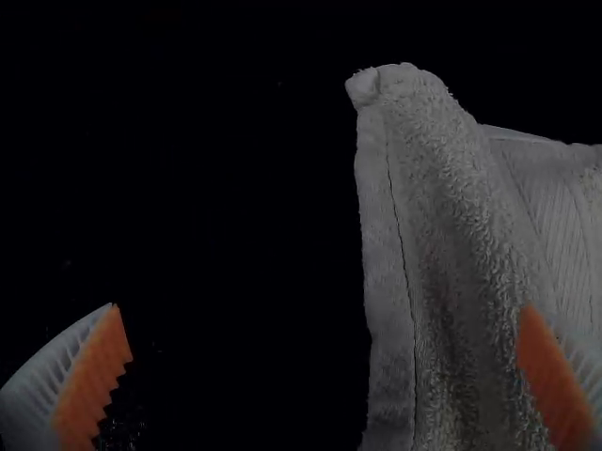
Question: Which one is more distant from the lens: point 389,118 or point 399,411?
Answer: point 389,118

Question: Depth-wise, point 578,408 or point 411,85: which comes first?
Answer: point 578,408

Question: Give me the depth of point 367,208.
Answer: approximately 159mm

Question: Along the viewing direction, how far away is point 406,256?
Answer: approximately 152mm

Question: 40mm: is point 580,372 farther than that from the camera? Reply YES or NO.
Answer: YES

